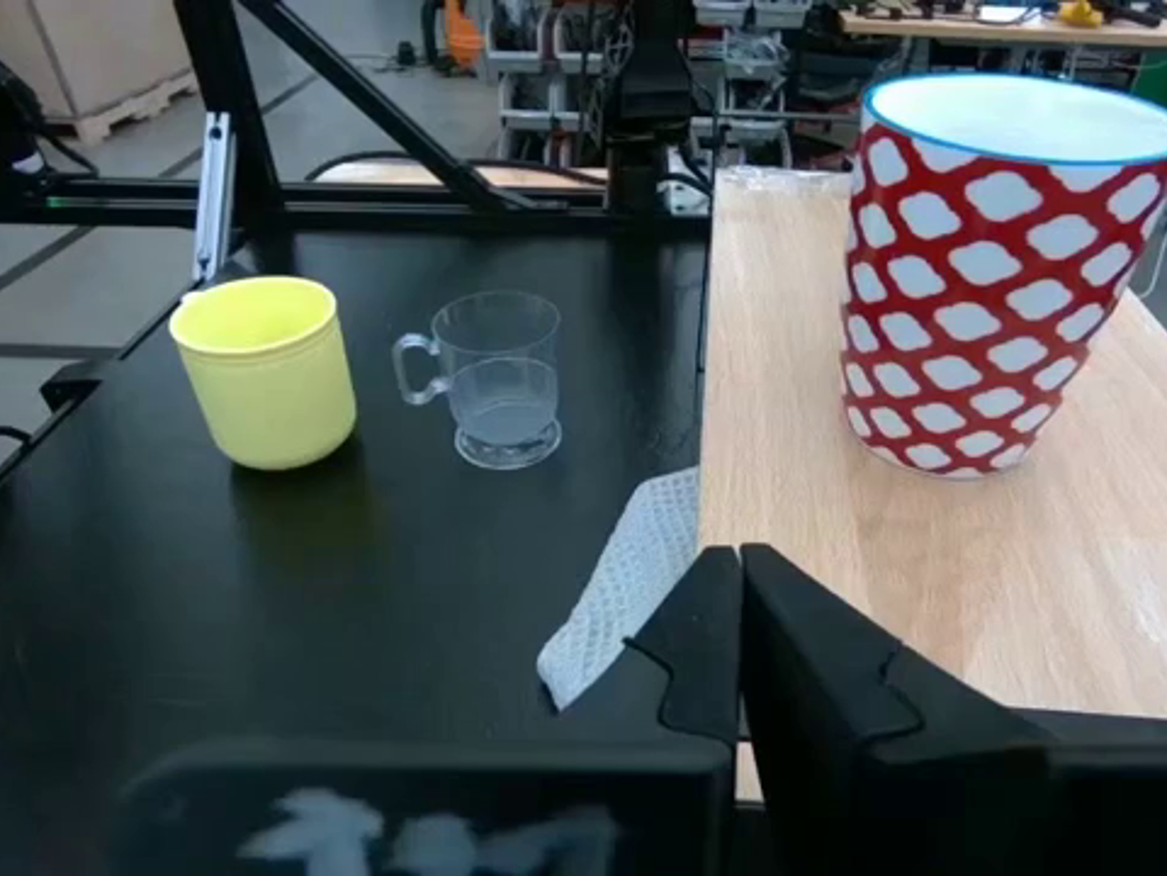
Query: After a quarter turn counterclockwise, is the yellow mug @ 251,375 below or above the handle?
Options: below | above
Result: below
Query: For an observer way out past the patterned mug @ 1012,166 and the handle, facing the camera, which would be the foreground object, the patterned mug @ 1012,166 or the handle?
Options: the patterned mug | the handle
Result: the handle
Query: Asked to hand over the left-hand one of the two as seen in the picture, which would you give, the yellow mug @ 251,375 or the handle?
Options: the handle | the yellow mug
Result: the yellow mug
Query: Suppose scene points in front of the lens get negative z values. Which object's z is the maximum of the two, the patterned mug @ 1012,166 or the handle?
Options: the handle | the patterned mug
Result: the patterned mug
